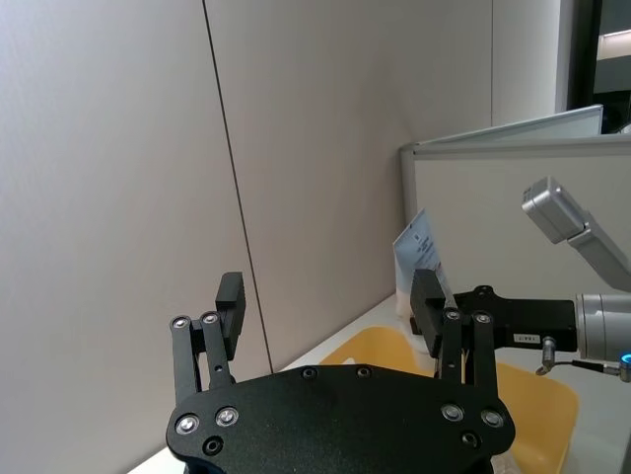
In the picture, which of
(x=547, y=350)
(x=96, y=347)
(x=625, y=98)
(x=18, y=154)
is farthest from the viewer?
(x=625, y=98)

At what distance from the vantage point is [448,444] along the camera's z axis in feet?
0.35

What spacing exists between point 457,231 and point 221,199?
1.859 ft

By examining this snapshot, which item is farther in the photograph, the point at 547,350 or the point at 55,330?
the point at 55,330

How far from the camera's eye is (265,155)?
2.178 ft

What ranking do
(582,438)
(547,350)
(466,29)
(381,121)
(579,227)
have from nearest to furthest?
1. (579,227)
2. (547,350)
3. (582,438)
4. (381,121)
5. (466,29)

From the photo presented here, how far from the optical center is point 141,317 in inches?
21.33

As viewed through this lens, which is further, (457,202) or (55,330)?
(457,202)

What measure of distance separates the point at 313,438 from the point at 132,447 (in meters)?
0.58

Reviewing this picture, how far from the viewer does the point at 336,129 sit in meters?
0.78

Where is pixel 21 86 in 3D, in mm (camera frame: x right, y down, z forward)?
(-310, -160, 406)

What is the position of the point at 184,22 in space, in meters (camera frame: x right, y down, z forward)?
(-0.176, -0.292, 0.521)

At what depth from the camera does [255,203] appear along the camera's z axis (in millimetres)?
667

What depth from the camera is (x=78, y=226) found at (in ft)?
1.53

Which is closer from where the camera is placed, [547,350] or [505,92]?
[547,350]

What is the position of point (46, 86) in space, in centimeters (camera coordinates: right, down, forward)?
(-29.4, -16.6, 42.1)

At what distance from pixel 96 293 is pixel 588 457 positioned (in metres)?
0.70

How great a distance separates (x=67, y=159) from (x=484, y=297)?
0.49 meters

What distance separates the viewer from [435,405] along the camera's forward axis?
11.8cm

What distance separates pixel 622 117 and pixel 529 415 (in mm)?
2141

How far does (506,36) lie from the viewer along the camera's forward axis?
1306mm

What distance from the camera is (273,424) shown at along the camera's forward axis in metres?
0.11

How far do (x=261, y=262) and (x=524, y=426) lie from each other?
0.47 m
